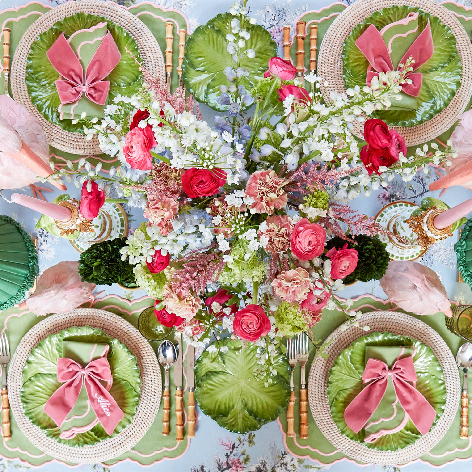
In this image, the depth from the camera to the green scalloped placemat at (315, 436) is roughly 44.8 inches.
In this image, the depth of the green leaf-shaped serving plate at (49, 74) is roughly 44.6 inches.
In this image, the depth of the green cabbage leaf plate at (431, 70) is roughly 44.2 inches.
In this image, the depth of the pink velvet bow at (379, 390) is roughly 43.0 inches.
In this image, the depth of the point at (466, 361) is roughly 44.6 inches.
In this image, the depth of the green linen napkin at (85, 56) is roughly 43.9 inches.
